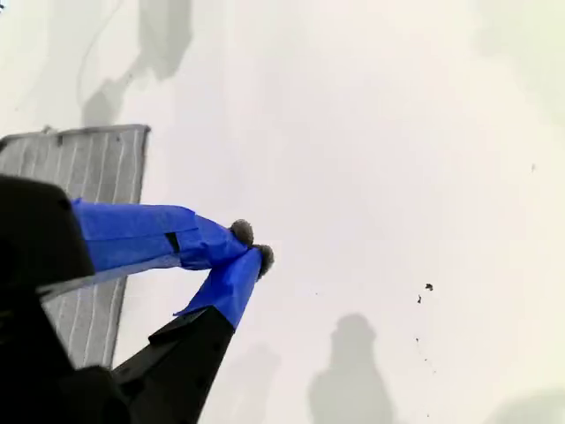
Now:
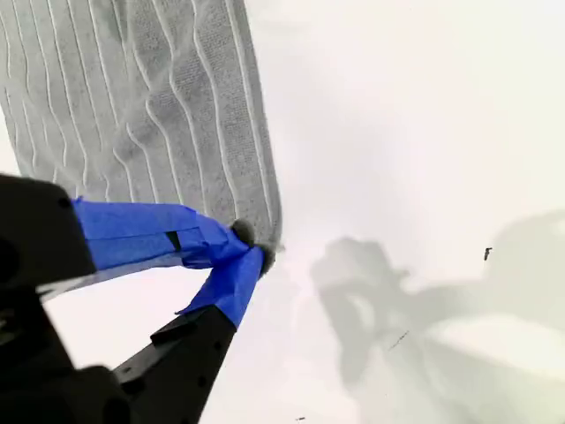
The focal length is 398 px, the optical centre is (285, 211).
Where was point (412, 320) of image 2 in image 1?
out of view
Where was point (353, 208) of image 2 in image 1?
out of view
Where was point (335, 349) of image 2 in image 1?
out of view
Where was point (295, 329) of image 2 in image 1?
out of view
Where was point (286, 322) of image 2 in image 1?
out of view
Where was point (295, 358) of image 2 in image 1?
out of view
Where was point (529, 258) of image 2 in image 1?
out of view
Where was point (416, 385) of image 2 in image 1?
out of view
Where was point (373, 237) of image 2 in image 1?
out of view
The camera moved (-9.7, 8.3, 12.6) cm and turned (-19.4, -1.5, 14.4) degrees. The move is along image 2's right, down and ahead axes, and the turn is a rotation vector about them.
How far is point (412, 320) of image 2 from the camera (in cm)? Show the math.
In image 1: out of view, so can't triangulate
Depth by eye ≈ 17.2 cm
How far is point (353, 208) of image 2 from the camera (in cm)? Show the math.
In image 1: out of view, so can't triangulate
Depth by eye ≈ 17.7 cm
